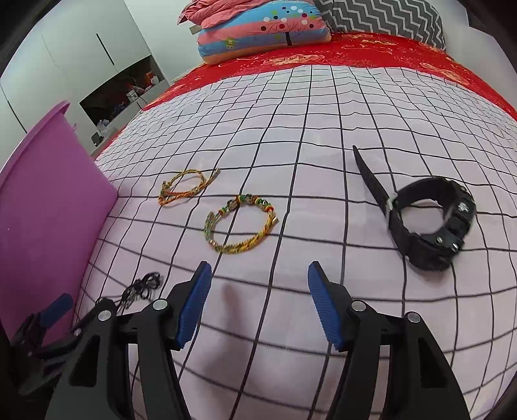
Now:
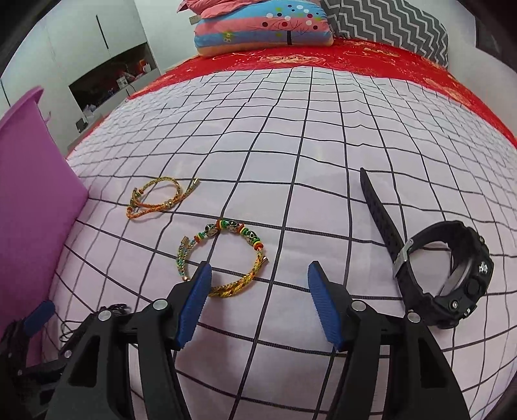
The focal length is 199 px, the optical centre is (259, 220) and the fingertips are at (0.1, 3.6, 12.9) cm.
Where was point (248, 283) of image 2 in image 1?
[261, 236]
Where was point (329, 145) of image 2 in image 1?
[327, 132]
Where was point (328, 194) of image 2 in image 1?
[327, 169]
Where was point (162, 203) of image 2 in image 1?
[189, 190]
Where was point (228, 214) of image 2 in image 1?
[245, 191]
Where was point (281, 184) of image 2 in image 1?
[287, 165]
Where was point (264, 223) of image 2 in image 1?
[274, 195]
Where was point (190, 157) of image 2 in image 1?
[209, 153]
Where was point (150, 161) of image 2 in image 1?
[174, 160]
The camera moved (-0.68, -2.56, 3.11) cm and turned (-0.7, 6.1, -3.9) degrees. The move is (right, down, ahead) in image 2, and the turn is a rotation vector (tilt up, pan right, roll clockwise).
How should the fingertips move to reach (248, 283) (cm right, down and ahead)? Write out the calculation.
In image 1: (261, 236)
Lens distortion: small
With the camera's turn undone = (261, 236) rotated by (0.7, -6.1, 3.9) degrees = (239, 233)
Shift in y = 233 - 283 = -50 px
Pixels from centre = 233 - 220 = 13 px
Depth = (focal length * move down - pixels from centre * move ahead) / shift = (199 * (-2.56) - 13 * 3.11) / (-50) = (-509.44 - 40.43) / (-50) = -549.87 / (-50) = 11.0 cm
Right of the camera = (x - centre x) * depth / focal length = (248 - 259) * 11.0 / 199 = -0.6 cm
Down from the camera = (y - centre y) * depth / focal length = (283 - 220) * 11.0 / 199 = 3.5 cm
From the fingertips = (right, down, depth) - fingertips = (-0.6, 3.5, 11.0) - (0.1, 3.6, 12.9) = (-0.7, -0.1, -1.9) cm
Between the fingers? yes
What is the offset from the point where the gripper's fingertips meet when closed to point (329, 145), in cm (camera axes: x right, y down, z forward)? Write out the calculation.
In image 1: (327, 132)
Lens distortion: too large to triangulate
Depth ≈ 18.5 cm
Right of the camera ≈ 7.1 cm
Down from the camera ≈ -7.7 cm
From the fingertips = (right, down, depth) - fingertips = (7.1, -7.7, 18.5) - (0.1, 3.6, 12.9) = (7.0, -11.3, 5.6) cm
Between the fingers? no
